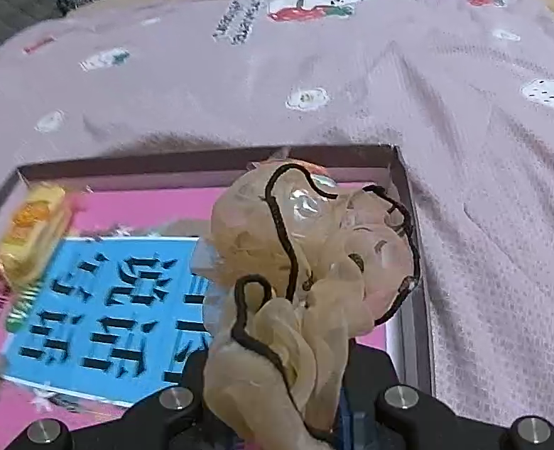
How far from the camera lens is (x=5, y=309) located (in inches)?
9.96

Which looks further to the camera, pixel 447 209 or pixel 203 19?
pixel 203 19

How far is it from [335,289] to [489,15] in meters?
0.565

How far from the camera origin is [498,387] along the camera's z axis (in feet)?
0.578

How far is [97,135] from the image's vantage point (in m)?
0.374

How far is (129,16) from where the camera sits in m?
0.661

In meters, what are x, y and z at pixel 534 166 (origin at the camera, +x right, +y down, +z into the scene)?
(0.186, -0.040, 0.274)

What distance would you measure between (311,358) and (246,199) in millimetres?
46

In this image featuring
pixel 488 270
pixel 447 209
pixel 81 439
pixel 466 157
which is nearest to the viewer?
pixel 81 439

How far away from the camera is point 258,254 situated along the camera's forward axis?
9.9 centimetres

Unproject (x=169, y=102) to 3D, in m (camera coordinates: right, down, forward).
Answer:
(-0.103, -0.116, 0.396)

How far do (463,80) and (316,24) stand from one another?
0.226 meters

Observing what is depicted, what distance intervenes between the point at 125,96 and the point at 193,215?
0.693 ft

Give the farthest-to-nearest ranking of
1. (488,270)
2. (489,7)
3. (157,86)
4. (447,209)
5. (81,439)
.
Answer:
1. (489,7)
2. (157,86)
3. (447,209)
4. (488,270)
5. (81,439)

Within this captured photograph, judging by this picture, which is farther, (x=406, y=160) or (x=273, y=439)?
(x=406, y=160)

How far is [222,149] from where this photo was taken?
29.5 cm

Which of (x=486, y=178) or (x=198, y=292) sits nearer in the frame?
(x=198, y=292)

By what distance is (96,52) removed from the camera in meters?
0.543

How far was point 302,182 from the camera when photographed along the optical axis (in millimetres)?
116

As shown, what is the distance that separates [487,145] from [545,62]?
19.1cm

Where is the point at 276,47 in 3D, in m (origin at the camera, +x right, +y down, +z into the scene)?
(-0.001, -0.197, 0.459)

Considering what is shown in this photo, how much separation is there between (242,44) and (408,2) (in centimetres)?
26.2

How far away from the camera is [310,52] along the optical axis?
0.437 metres
